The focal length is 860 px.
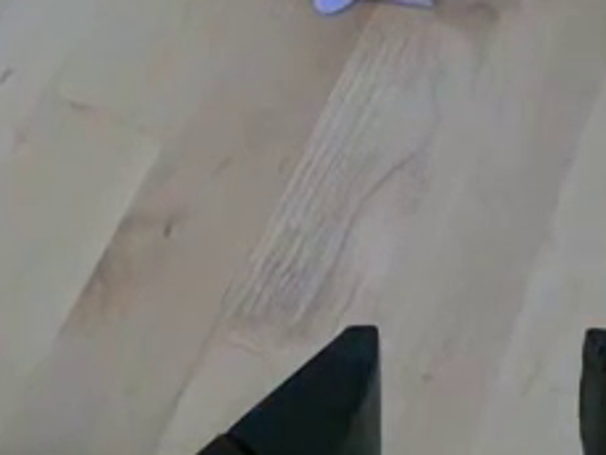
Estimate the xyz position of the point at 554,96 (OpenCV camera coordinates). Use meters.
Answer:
(0.098, -0.051, 0.324)

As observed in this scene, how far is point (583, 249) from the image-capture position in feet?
0.990

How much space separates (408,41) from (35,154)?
0.146 meters

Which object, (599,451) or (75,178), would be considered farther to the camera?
(75,178)

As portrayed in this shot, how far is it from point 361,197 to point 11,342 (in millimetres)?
128

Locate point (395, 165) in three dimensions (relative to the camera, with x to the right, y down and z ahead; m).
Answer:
(0.035, -0.023, 0.315)

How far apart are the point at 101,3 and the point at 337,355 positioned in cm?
27.7

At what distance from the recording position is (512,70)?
328mm

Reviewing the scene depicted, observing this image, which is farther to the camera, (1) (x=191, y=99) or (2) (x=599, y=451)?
(1) (x=191, y=99)

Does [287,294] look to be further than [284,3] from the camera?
No

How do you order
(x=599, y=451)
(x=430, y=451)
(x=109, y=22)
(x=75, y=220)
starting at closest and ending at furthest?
(x=599, y=451) → (x=430, y=451) → (x=75, y=220) → (x=109, y=22)

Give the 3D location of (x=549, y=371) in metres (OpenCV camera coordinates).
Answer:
(0.084, 0.049, 0.287)

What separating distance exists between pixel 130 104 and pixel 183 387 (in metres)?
0.108

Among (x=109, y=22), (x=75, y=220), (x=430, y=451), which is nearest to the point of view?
(x=430, y=451)

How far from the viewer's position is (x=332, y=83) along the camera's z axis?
32.7 cm

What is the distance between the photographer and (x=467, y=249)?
0.303 metres

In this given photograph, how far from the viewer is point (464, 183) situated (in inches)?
12.28

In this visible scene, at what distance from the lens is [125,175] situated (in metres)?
0.316

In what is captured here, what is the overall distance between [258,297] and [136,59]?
0.346 ft

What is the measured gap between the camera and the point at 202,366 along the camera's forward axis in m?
0.292

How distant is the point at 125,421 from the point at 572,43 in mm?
218

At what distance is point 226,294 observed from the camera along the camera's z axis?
0.983ft

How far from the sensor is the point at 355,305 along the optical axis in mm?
297
